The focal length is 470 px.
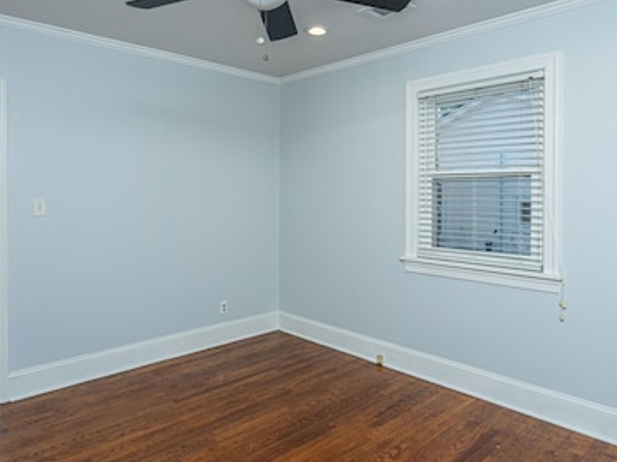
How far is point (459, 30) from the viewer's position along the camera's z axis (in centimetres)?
326

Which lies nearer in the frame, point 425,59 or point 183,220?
point 425,59

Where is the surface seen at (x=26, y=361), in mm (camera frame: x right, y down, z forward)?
(-1993, 912, 3369)

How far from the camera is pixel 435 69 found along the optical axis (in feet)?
11.4

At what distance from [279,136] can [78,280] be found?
2.34 meters

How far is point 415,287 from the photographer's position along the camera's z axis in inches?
148

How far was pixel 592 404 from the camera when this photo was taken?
288 centimetres

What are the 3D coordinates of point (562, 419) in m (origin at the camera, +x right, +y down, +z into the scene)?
(1.58, 1.16, 2.99)

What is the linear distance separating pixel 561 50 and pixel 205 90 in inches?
113

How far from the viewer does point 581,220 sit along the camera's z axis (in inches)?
113

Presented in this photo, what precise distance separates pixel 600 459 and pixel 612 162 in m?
1.66

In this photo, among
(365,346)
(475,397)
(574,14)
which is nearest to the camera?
(574,14)

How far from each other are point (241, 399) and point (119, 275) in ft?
4.61

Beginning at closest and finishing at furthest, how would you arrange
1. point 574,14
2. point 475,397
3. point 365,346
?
point 574,14
point 475,397
point 365,346

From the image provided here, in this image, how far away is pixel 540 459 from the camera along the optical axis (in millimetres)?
2639

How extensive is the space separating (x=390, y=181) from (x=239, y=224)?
1.58 meters

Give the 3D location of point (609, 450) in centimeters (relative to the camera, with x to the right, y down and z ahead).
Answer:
(169, 123, 272)

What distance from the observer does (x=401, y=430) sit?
9.65ft

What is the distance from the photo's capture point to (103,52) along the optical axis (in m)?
3.56

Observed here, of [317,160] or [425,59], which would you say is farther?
[317,160]

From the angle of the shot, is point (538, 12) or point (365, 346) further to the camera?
point (365, 346)

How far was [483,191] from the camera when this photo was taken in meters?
3.34

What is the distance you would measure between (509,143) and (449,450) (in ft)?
6.49
